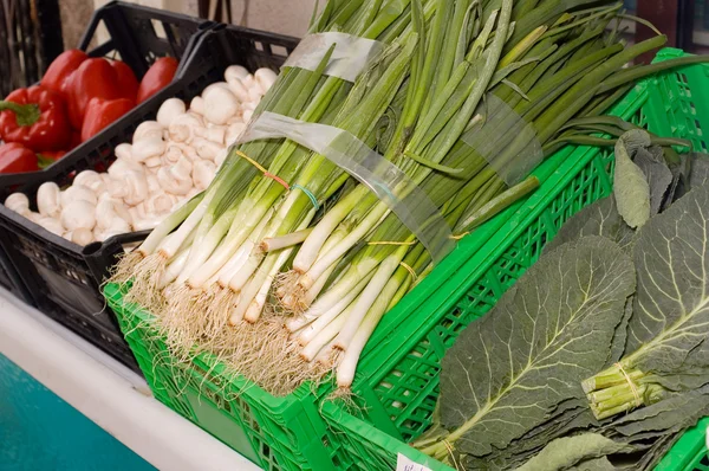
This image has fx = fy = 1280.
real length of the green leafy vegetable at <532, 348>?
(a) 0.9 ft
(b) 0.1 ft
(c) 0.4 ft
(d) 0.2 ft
a
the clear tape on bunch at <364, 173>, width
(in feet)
0.1 ft
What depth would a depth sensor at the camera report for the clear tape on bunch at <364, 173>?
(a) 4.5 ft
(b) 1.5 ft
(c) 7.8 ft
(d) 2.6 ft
a
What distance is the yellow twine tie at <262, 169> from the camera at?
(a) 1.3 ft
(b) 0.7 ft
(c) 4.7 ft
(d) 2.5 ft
c
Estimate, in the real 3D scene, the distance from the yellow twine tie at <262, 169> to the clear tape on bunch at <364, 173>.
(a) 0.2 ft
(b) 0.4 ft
b
